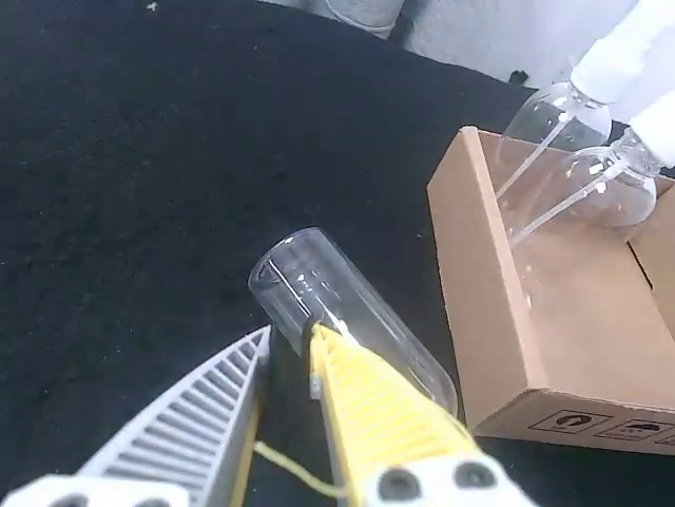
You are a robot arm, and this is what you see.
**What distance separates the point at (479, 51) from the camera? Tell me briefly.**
Somewhere near 18.9 inches.

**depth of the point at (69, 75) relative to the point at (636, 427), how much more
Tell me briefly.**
Just about 3.0 inches.

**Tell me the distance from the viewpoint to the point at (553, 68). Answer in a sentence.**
I'd estimate 17.3 inches.

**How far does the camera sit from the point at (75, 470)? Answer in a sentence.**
I'd estimate 6.5 inches.

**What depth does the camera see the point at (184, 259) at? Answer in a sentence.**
It's 8.9 inches away.

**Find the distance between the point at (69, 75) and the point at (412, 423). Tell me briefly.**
approx 10.9 inches

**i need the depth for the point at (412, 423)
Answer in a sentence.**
It's roughly 3.6 inches from the lens.

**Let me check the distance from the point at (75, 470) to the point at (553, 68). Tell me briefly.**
Best guess: 18.4 inches.

